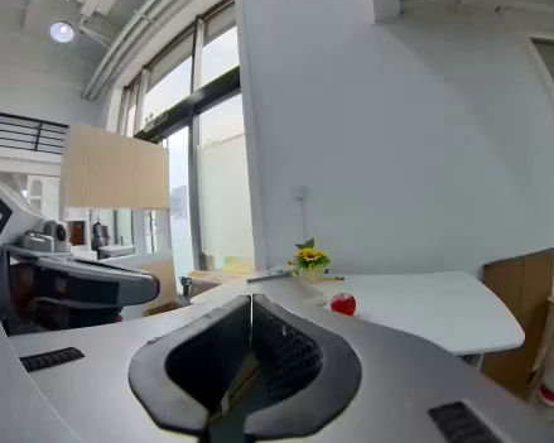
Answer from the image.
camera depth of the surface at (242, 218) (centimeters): 180
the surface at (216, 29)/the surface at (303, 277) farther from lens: surface at (216, 29)
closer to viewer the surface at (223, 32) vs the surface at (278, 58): surface at (278, 58)
